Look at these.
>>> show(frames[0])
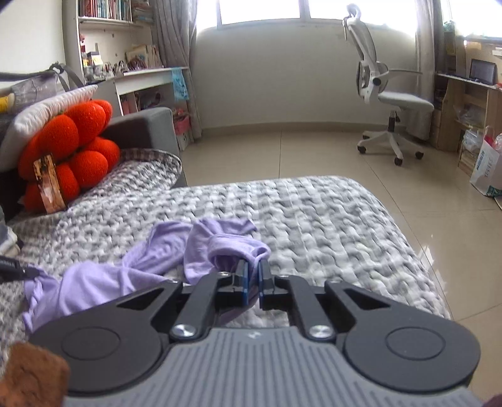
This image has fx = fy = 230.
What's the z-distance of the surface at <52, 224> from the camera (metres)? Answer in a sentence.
The surface at <52, 224> has a depth from the camera of 0.353 meters.
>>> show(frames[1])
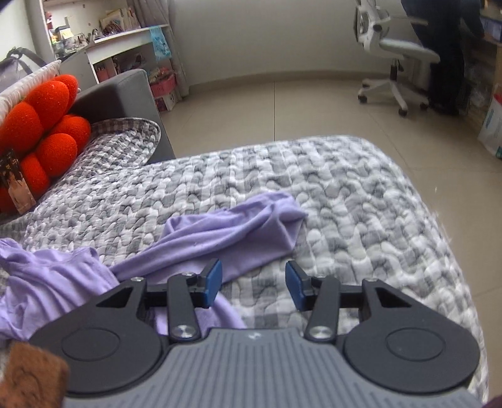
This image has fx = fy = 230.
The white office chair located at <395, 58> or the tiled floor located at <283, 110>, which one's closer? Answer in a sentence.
When the tiled floor located at <283, 110> and the white office chair located at <395, 58> are compared by distance to the camera, the closer is the white office chair.
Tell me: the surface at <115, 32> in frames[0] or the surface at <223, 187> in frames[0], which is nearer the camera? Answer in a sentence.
Of the two, the surface at <115, 32> in frames[0] and the surface at <223, 187> in frames[0], the one nearest the camera is the surface at <223, 187> in frames[0].
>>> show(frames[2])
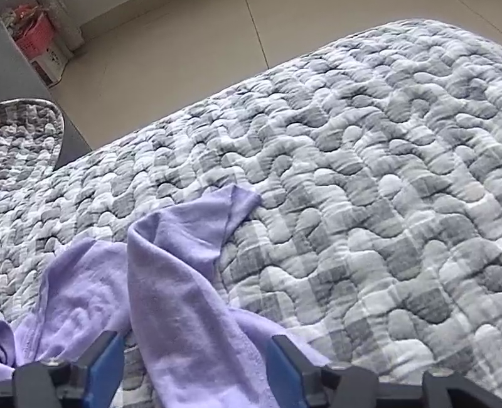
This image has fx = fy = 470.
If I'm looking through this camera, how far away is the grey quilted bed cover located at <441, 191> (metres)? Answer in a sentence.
The grey quilted bed cover located at <441, 191> appears at a camera distance of 0.208 meters.
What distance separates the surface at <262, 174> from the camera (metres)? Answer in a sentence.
From where the picture was taken, the surface at <262, 174> is about 0.255 meters away.
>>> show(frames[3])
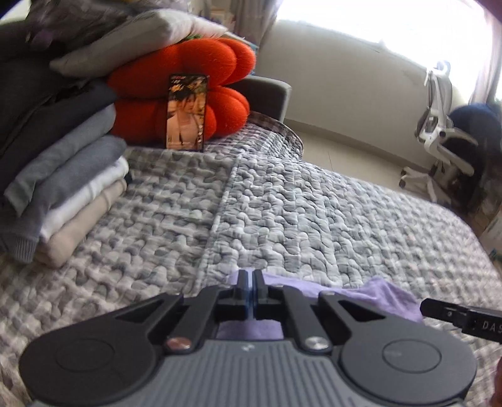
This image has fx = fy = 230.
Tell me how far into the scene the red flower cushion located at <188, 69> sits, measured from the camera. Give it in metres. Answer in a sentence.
The distance from the camera to the red flower cushion located at <188, 69> is 0.366 meters.
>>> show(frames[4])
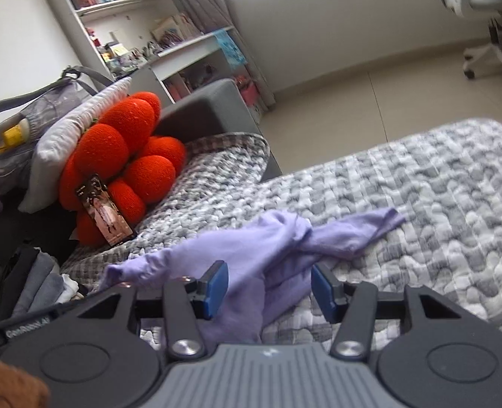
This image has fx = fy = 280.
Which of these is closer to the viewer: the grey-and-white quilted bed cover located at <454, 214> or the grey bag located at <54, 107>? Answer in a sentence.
Of the two, the grey-and-white quilted bed cover located at <454, 214> and the grey bag located at <54, 107>, the one nearest the camera is the grey-and-white quilted bed cover.
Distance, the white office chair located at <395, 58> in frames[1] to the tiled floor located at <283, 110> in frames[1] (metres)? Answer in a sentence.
distance from the white office chair located at <395, 58> in frames[1] to the tiled floor located at <283, 110> in frames[1] is roughly 0.733 meters
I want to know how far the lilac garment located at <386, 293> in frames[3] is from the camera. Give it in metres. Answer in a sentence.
The distance between the lens and the lilac garment located at <386, 293> in frames[3] is 0.190 meters.
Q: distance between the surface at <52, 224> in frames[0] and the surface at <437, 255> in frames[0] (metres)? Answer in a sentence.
The straight-line distance between the surface at <52, 224> in frames[0] and the surface at <437, 255> in frames[0] is 1.121 meters.
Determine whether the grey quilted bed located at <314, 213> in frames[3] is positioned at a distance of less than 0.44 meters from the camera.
Yes
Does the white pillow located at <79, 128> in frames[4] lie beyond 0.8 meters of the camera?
No
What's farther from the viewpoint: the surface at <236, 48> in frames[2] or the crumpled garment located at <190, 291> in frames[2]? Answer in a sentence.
When the surface at <236, 48> in frames[2] and the crumpled garment located at <190, 291> in frames[2] are compared by camera distance, the farther is the surface at <236, 48> in frames[2].
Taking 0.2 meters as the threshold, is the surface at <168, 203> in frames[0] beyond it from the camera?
Yes
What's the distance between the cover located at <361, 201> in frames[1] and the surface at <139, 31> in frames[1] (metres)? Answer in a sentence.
The distance separating the cover located at <361, 201> in frames[1] and the surface at <139, 31> in frames[1] is roughly 1.475 meters.
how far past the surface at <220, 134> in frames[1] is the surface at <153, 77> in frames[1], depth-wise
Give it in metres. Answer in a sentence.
The distance from the camera to the surface at <153, 77> in frames[1] exceeds that to the surface at <220, 134> in frames[1] by 0.240 meters.
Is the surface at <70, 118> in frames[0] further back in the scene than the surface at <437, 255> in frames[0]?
No
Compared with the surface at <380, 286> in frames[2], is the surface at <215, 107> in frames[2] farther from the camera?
Yes
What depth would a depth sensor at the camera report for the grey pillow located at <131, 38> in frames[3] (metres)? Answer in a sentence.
Seen from the camera, the grey pillow located at <131, 38> in frames[3] lies at a depth of 0.295 meters.
